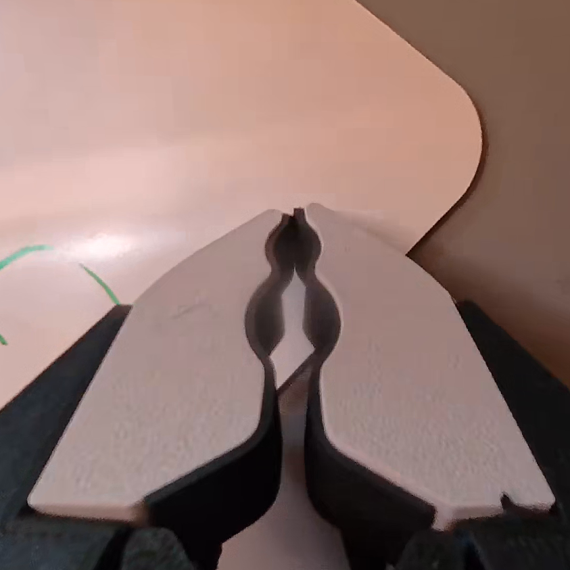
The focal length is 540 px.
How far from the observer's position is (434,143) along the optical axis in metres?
0.140

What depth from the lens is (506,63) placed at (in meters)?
0.136

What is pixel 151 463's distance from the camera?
0.070 m

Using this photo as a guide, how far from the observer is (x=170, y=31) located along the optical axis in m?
0.156

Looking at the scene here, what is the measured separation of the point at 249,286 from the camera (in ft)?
0.330

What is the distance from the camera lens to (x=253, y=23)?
15.0 cm

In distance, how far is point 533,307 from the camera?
0.135 metres
